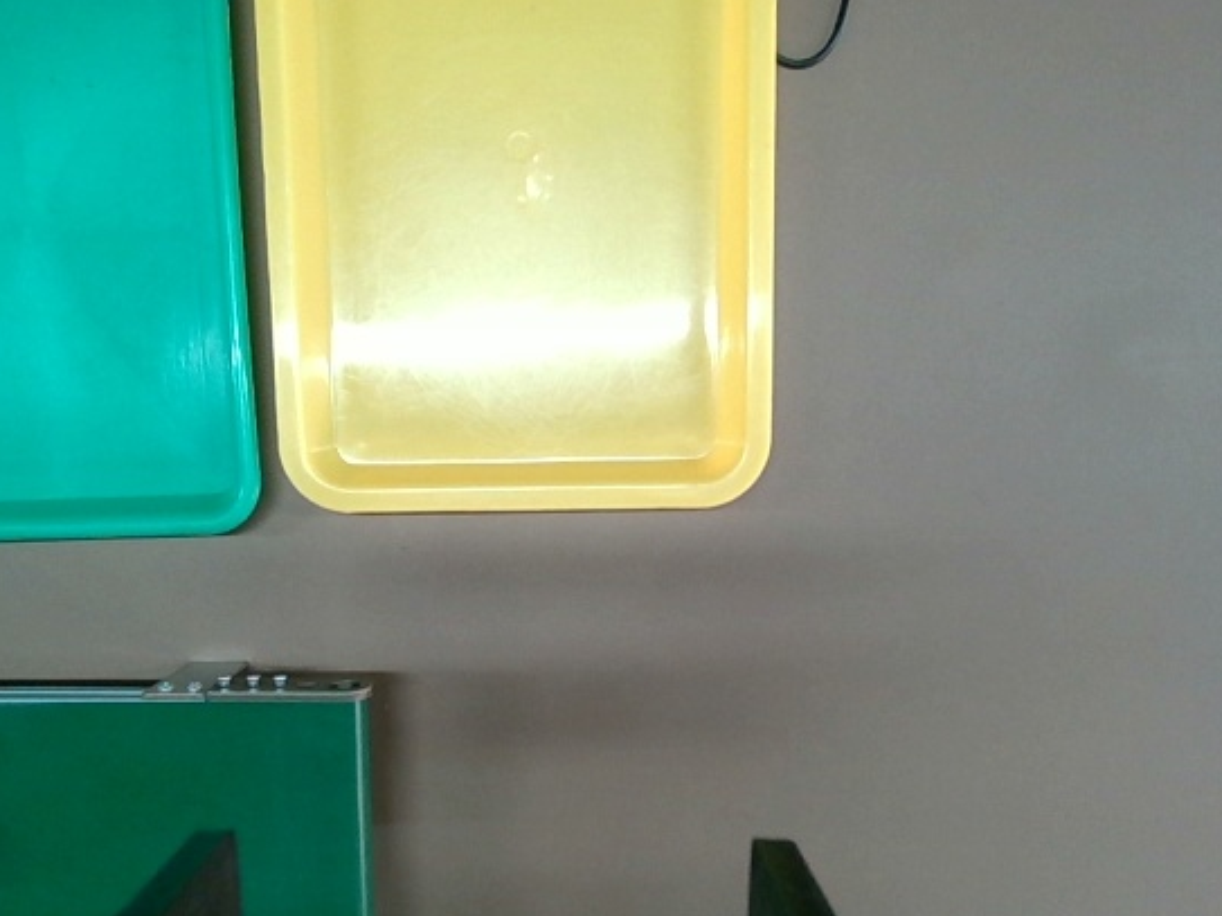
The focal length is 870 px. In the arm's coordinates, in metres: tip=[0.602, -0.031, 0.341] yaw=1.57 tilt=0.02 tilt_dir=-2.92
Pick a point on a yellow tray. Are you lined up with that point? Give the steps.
Yellow tray: pixel (520, 190)
Where the gripper would land: (538, 590)
Gap right in the picture: about -0.006 m
Gap up in the picture: about 0.222 m
Picture right, in the arm's axes = (cos(yaw), sin(yaw)) = (cos(1.57), sin(1.57)) = (0.001, 1.000)
Picture up, in the arm's axes = (-sin(yaw), cos(yaw)) = (-1.000, 0.001)
Move = gap right * picture right + gap up * picture up = -0.006 * (0.001, 1.000) + 0.222 * (-1.000, 0.001) = (-0.222, -0.006) m
Target = tip + move = (0.602, -0.031) + (-0.222, -0.006) = (0.380, -0.037) m
Distance to move = sqrt((-0.222)^2 + (-0.006)^2) = 0.222 m
Lined up (within 0.02 m)? 0.222 >= 0.02, so no
